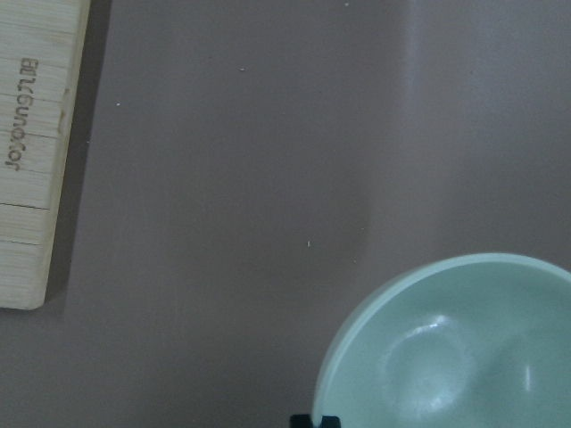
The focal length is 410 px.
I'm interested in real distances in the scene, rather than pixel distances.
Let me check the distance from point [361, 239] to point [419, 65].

About 13.4 cm apart.

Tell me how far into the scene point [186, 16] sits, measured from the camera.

Roughly 28.1 cm.

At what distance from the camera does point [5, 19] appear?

The depth is 25.5 cm.

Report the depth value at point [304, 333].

Roughly 29.0 cm.

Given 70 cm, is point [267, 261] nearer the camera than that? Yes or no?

Yes.

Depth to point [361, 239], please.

Approximately 29.6 cm.

